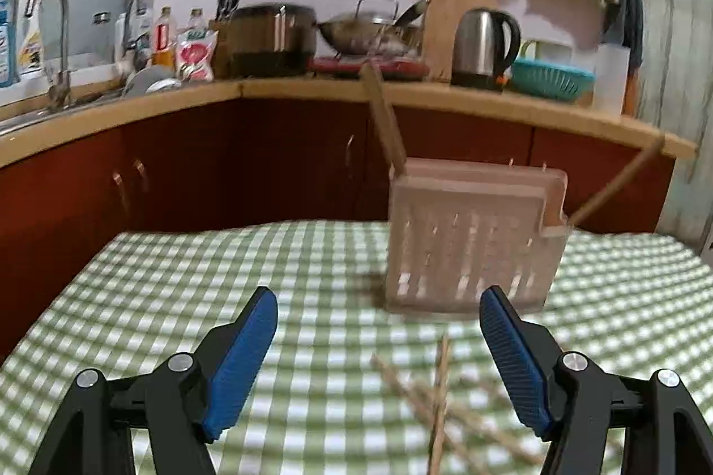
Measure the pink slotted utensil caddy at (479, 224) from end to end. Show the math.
Physical span ≈ 15.1 cm
Edges: (475, 311), (483, 163)
Apparent span = √((483 - 475)² + (311 - 163)²) = 148 px
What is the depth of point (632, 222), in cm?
66.4
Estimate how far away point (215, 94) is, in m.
0.74
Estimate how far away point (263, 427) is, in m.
0.21
